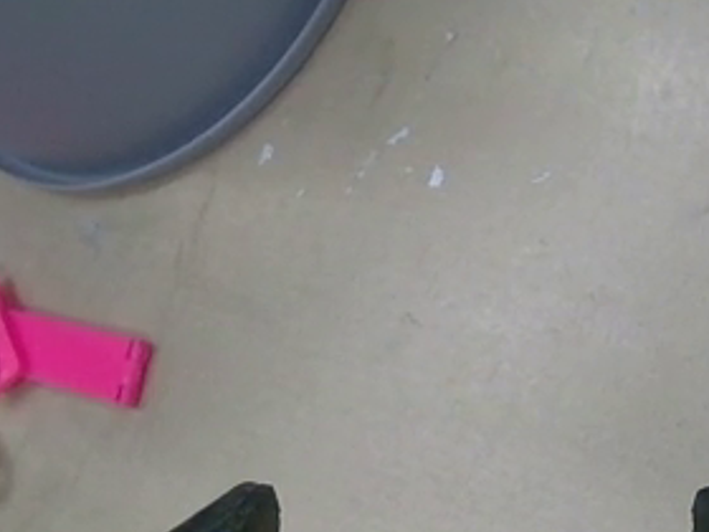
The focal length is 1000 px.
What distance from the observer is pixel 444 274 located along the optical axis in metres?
0.322

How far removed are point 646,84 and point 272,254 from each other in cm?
14.1

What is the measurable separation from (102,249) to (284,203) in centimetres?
8.6

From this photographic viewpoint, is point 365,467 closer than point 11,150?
Yes

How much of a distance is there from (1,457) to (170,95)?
163 mm

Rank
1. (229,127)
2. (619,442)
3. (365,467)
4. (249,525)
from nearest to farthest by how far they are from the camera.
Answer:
(249,525) → (619,442) → (365,467) → (229,127)

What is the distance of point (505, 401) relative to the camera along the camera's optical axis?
30.0 cm

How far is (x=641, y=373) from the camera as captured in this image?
279mm

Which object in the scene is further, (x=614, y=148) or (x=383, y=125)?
(x=383, y=125)

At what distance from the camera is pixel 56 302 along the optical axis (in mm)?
413

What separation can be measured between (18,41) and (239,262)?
9.8cm

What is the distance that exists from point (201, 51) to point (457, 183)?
9.8cm

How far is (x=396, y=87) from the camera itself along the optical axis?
0.348 m

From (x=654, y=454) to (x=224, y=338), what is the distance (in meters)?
0.163

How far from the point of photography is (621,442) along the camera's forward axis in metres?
0.277

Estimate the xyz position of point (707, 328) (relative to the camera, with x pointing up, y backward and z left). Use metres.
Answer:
(-0.017, -0.271, -0.100)

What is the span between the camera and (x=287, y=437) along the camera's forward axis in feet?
1.115

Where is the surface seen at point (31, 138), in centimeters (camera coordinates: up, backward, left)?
(4.4, -38.0, 11.3)

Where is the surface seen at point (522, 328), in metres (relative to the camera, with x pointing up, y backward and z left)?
(-0.019, -0.302, -0.052)

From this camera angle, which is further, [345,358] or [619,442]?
[345,358]

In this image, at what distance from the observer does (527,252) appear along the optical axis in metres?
0.307

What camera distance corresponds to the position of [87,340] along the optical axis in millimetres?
393

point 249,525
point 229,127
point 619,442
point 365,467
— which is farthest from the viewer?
point 229,127
